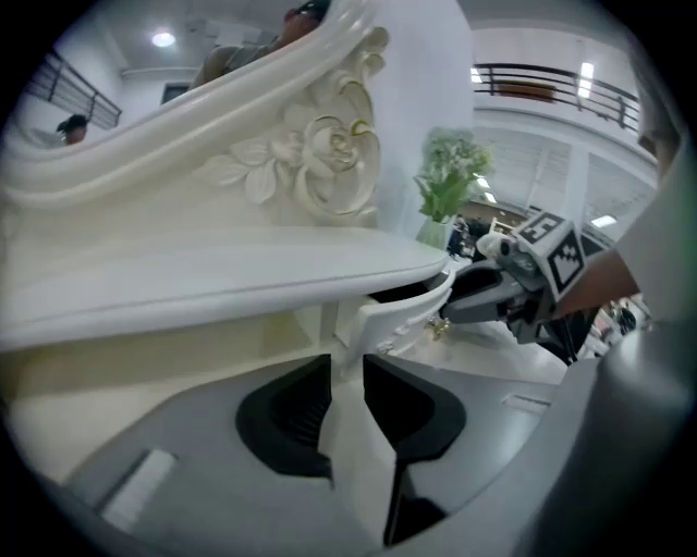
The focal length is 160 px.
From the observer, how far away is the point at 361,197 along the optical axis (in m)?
0.222

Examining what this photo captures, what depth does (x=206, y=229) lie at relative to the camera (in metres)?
0.124

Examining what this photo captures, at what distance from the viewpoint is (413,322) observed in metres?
0.116

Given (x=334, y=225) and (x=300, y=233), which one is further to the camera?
(x=334, y=225)

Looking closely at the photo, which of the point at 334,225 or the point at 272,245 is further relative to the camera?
the point at 334,225

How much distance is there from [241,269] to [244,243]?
0.154 feet

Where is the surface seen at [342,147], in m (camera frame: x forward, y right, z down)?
(0.154, -0.006, -0.142)

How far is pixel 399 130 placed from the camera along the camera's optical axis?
8.33 inches

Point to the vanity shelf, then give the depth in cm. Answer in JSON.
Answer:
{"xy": [273, 273], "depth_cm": 7.8}

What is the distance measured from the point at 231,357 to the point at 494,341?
1.108 feet

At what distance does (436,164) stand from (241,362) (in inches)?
14.18

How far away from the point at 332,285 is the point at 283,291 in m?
0.024

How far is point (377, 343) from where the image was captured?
11.0cm

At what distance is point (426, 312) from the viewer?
12.4 centimetres

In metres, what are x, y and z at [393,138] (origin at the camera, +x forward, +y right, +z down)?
(0.221, 0.077, -0.229)

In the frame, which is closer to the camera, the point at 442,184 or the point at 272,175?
the point at 272,175

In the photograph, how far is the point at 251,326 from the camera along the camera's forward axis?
0.150 meters

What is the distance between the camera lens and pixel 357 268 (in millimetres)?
102
